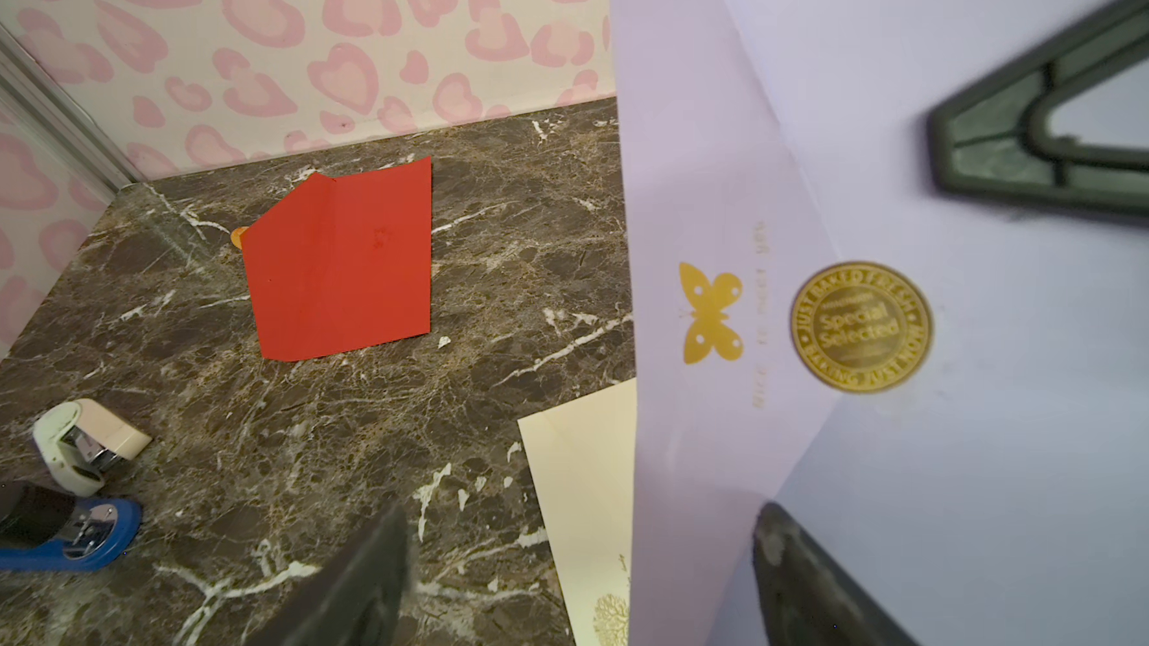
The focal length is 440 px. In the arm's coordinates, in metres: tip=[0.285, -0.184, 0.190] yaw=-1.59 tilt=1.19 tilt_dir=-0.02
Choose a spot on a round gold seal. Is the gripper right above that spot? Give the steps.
Round gold seal: pixel (860, 327)
Spot straight below the gripper: (581, 623)
Offset right in the image ≈ 0.054 m
Offset up in the image ≈ 0.022 m
Image right, in the arm's axes = (cos(yaw), sin(yaw)) = (cos(-1.59), sin(-1.59)) = (-0.019, -1.000)
Image up, in the arm's axes = (-sin(yaw), cos(yaw)) = (1.000, -0.019)
Move = offset right × image right + offset up × image up = 0.054 × (-0.019, -1.000) + 0.022 × (1.000, -0.019) = (0.021, -0.054) m
New position = tip + move = (0.285, -0.184) + (0.021, -0.054) = (0.306, -0.238) m
Distance to move = √(0.021² + (-0.054)²) = 0.058 m
Lined up (within 0.02 m)? 0.058 ≥ 0.02, so no
